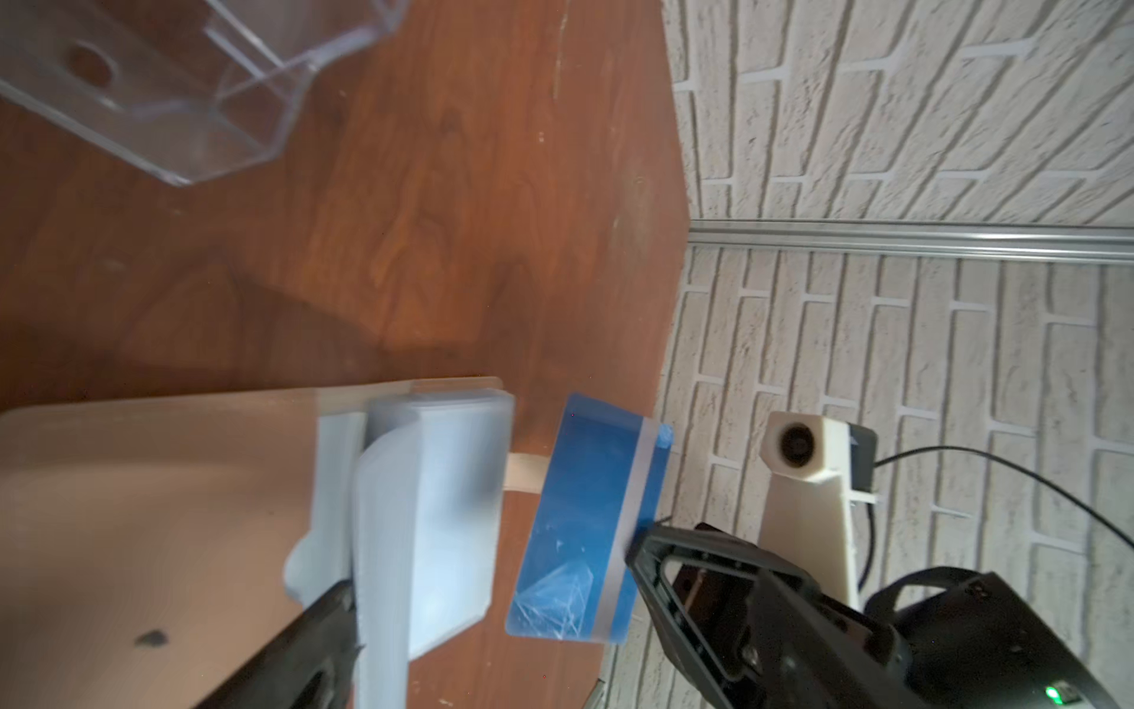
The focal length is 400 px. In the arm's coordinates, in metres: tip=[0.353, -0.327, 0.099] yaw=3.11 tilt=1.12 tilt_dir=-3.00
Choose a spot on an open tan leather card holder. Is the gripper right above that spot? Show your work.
Open tan leather card holder: pixel (154, 491)
Spot straight below the gripper: (359, 506)
Offset right in the image: about -0.037 m
Offset up in the image: about 0.024 m
Image right, in the arm's axes = (cos(yaw), sin(yaw)) = (cos(3.11), sin(3.11)) = (-1.000, 0.032)
Image up, in the arm's axes = (-sin(yaw), cos(yaw)) = (-0.032, -1.000)
Move = offset right * image right + offset up * image up = -0.037 * (-1.000, 0.032) + 0.024 * (-0.032, -1.000) = (0.036, -0.025) m
Goal = tip + move = (0.353, -0.327) + (0.036, -0.025) = (0.389, -0.352) m
Distance to move = sqrt(0.036^2 + (-0.025)^2) = 0.044 m
Lined up (within 0.02 m)? 0.044 >= 0.02, so no
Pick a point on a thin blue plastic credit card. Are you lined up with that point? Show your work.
Thin blue plastic credit card: pixel (585, 515)
Spot straight below the gripper: (359, 506)
Offset right in the image: about 0.065 m
Offset up in the image: about -0.031 m
Image right, in the arm's axes = (cos(yaw), sin(yaw)) = (cos(3.11), sin(3.11)) = (-1.000, 0.032)
Image up, in the arm's axes = (-sin(yaw), cos(yaw)) = (-0.032, -1.000)
Move = offset right * image right + offset up * image up = 0.065 * (-1.000, 0.032) + (-0.031) * (-0.032, -1.000) = (-0.064, 0.033) m
Goal = tip + move = (0.353, -0.327) + (-0.064, 0.033) = (0.289, -0.294) m
Distance to move = sqrt((-0.064)^2 + 0.033^2) = 0.072 m
Lined up (within 0.02 m)? 0.072 >= 0.02, so no
